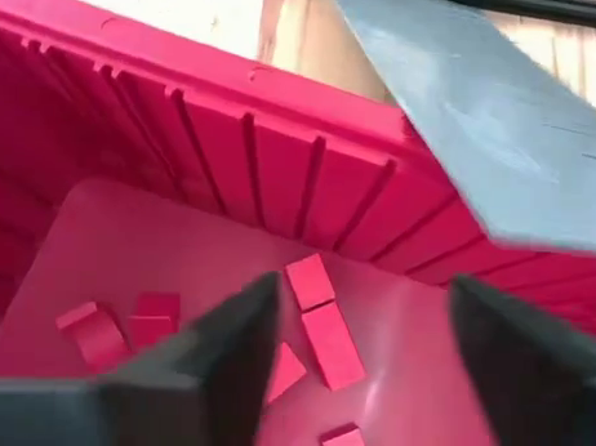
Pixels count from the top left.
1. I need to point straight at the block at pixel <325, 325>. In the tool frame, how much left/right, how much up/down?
Left by 1.2 cm; down by 13.2 cm.
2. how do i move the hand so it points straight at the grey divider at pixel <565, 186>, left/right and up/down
Right by 8.2 cm; up by 1.2 cm.
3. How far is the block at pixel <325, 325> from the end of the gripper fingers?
22.1 cm.
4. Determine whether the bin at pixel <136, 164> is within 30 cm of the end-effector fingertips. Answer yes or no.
Yes.
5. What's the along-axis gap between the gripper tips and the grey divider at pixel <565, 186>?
6.0 cm.
